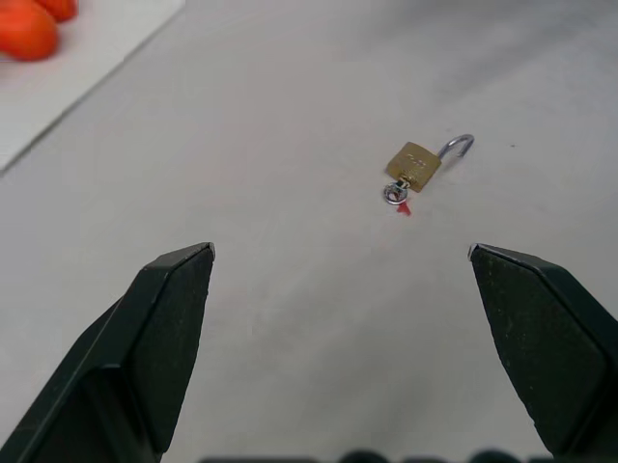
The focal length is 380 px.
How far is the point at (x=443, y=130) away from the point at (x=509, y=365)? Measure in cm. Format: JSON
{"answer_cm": 18.1}
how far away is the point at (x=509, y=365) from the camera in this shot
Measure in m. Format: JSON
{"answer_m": 0.084}
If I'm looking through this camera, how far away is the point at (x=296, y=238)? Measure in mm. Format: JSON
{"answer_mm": 192}
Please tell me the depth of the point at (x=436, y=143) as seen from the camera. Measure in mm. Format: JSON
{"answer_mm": 228}
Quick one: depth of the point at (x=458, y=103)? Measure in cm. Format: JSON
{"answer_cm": 24.7}
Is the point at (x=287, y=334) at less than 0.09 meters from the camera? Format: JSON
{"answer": false}
